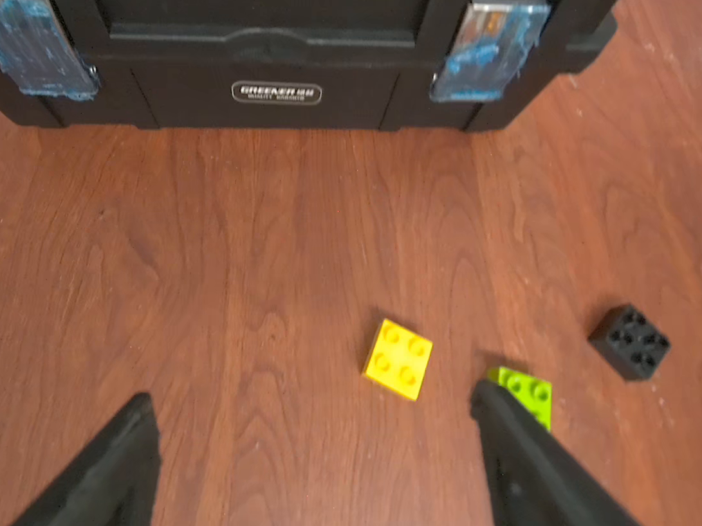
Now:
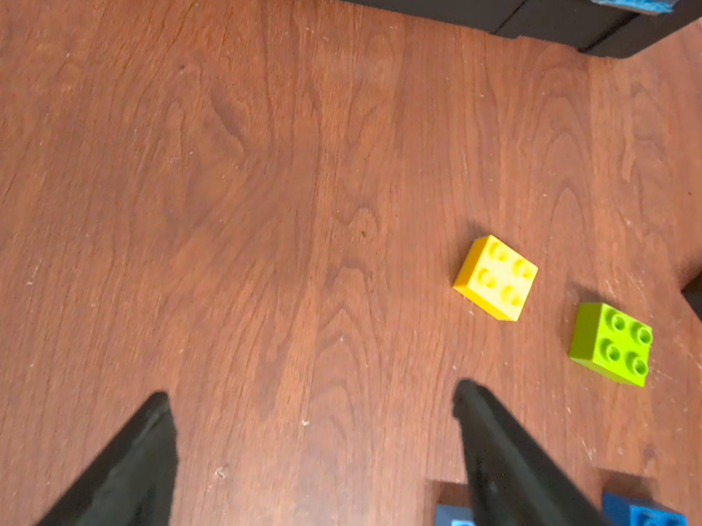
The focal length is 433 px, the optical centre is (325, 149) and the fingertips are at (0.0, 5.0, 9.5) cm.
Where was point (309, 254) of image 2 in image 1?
[222, 366]
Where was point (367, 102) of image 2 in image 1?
[269, 213]
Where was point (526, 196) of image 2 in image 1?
[425, 273]
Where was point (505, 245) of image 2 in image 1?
[400, 326]
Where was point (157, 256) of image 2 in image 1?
[81, 392]
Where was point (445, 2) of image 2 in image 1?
[323, 116]
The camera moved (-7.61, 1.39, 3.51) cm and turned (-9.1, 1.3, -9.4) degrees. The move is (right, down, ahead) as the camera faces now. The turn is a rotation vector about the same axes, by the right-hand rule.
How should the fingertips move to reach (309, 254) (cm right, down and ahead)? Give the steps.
In image 1: (222, 366)
Lens distortion: small
Corrected for the turn = (222, 366) rotated by (9.1, -1.3, 9.4) degrees = (191, 268)
Disparity in x = 191 − 309 = -118 px
Pixels from centre = 191 − 325 = -134 px
Depth = (focal length × move right − pixels from centre × move ahead) ÷ disparity = (433 × (-7.61) − (-134) × 3.51) ÷ (-118) = (-3295.13 − (-470.34)) ÷ (-118) = -2824.79 ÷ (-118) = 23.9 cm
Right of the camera ≈ -0.9 cm
Down from the camera ≈ 5.4 cm
Offset = (right, down, depth) − fingertips = (-0.9, 5.4, 23.9) − (0.0, 5.0, 9.5) = (-0.9, 0.4, 14.4) cm
Between the fingers? no
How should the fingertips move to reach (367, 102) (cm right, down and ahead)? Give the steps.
In image 1: (269, 213)
Lens distortion: small
Corrected for the turn = (269, 213) rotated by (9.1, -1.3, 9.4) degrees = (256, 133)
Disparity in x = 256 − 367 = -111 px
Pixels from centre = 256 − 325 = -69 px
Depth = (focal length × move right − pixels from centre × move ahead) ÷ disparity = (433 × (-7.61) − (-69) × 3.51) ÷ (-111) = (-3295.13 − (-242.19)) ÷ (-111) = -3052.94 ÷ (-111) = 27.5 cm
Right of the camera ≈ 2.6 cm
Down from the camera ≈ -2.8 cm
Offset = (right, down, depth) − fingertips = (2.6, -2.8, 27.5) − (0.0, 5.0, 9.5) = (2.6, -7.8, 18.0) cm
Between the fingers? no
